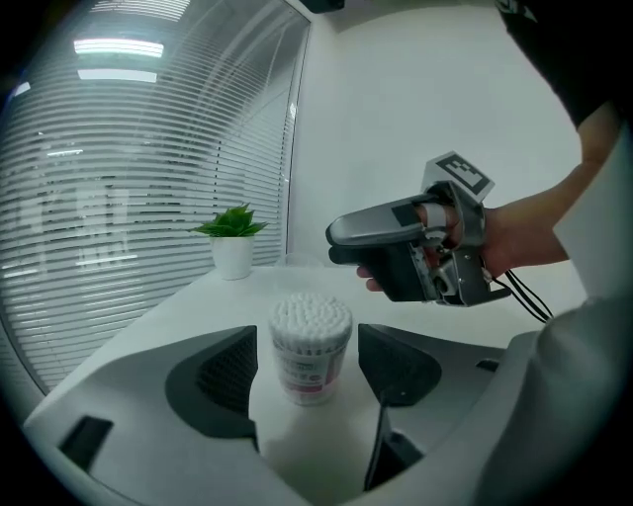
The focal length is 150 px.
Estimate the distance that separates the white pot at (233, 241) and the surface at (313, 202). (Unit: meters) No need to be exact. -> About 0.43 m
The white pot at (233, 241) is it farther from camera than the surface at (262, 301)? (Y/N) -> Y
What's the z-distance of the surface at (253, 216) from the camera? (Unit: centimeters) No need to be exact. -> About 52 cm
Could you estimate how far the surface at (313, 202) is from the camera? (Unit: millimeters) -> About 632 mm
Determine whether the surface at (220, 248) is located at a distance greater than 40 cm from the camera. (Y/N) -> N
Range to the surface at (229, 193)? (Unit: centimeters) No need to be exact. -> About 43 cm
